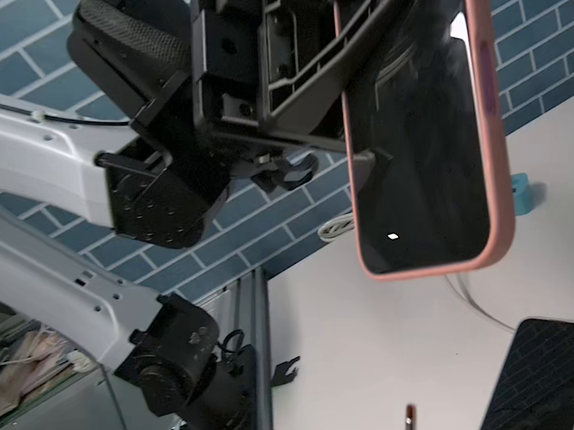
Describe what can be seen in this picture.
A black gripper holds a phone in a pink case above a white surface. Two white and black robot arms reach in from the left, in front of a blue brick-patterned wall. A white cable and a dark, flat object also lie on the surface.
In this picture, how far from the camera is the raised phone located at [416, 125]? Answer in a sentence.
The raised phone located at [416, 125] has a depth from the camera of 142 millimeters.
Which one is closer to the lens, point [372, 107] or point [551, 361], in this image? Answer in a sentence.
Of the two, point [372, 107] and point [551, 361], the one nearest the camera is point [372, 107].
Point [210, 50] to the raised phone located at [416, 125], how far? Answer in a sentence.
The vector from point [210, 50] to the raised phone located at [416, 125] has a length of 116 millimeters.
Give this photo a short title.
Robot gripper holding a phone
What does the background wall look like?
It is blue with a brick or tile pattern and pale lines.
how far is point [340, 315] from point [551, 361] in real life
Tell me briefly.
The distance of point [551, 361] from point [340, 315] is about 273 millimeters.
